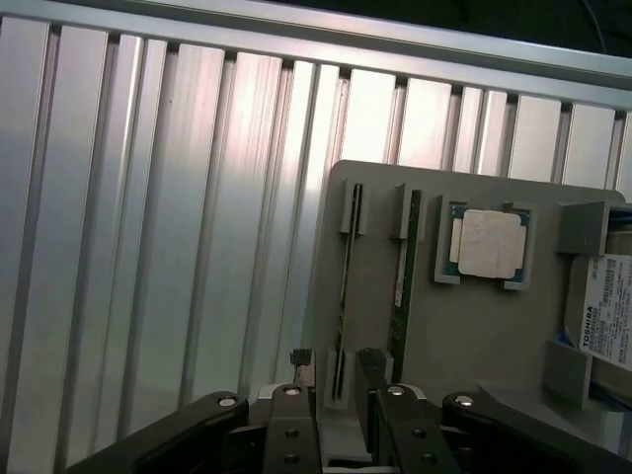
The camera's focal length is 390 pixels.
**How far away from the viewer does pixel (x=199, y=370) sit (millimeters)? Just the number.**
266

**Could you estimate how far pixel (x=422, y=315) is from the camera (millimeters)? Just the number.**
262

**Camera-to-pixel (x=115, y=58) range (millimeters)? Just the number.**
265

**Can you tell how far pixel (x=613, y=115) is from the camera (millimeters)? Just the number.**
273

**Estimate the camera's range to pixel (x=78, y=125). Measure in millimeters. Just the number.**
263

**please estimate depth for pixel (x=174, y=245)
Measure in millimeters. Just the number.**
265

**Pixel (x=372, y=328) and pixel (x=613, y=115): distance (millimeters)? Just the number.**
229

